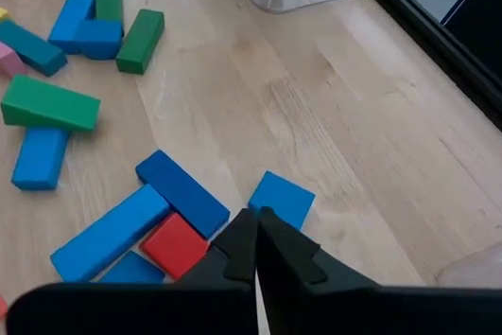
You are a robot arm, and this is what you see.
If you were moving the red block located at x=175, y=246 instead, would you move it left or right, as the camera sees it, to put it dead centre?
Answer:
right
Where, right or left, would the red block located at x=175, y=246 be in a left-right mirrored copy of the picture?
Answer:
right
